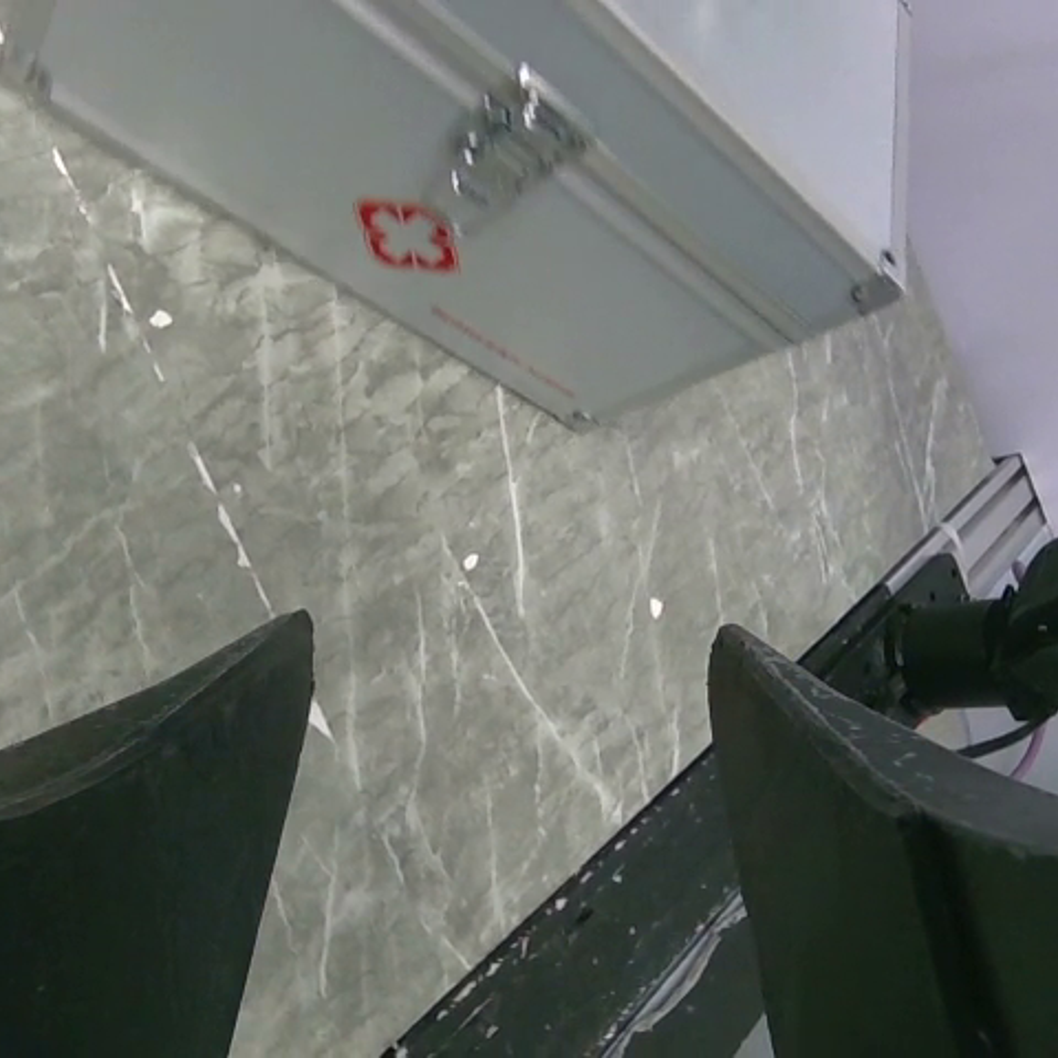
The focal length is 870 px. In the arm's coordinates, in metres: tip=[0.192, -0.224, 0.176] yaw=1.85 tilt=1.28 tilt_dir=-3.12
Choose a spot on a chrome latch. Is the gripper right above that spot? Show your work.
Chrome latch: at (519, 137)
Where the gripper would land: (190, 706)
Offset right in the picture ≈ 0.030 m
Offset up in the picture ≈ 0.151 m
Picture right, in the arm's axes = (cos(yaw), sin(yaw)) = (cos(1.85), sin(1.85)) = (-0.276, 0.961)
Picture up, in the arm's axes = (-sin(yaw), cos(yaw)) = (-0.961, -0.276)
Move = offset right × picture right + offset up × picture up = 0.030 × (-0.276, 0.961) + 0.151 × (-0.961, -0.276) = (-0.153, -0.013) m
New position = tip + move = (0.192, -0.224) + (-0.153, -0.013) = (0.039, -0.237) m
Distance to move = √((-0.153)² + (-0.013)²) = 0.154 m
Lined up (within 0.02 m)? 0.154 ≥ 0.02, so no
